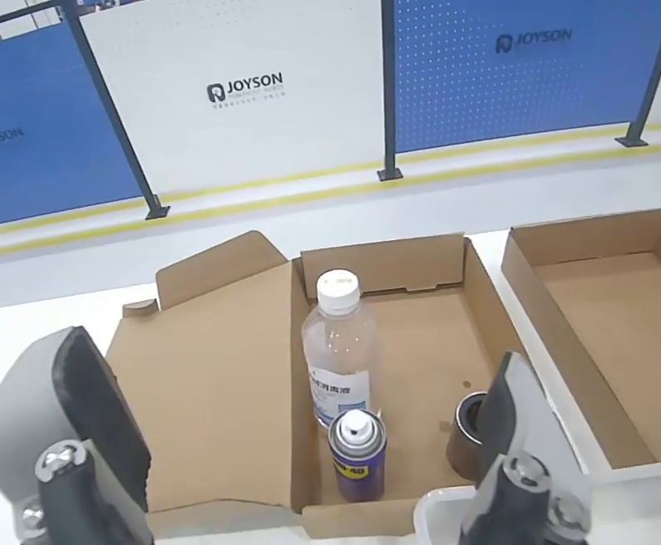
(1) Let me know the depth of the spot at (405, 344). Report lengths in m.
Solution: 0.466
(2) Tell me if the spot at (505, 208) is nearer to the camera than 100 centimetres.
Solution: No
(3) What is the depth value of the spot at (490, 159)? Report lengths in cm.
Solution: 252.0
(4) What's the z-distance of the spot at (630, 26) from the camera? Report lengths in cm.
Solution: 220.3
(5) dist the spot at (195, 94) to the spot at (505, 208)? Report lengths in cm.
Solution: 172.1
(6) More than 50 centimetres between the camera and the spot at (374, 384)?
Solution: No
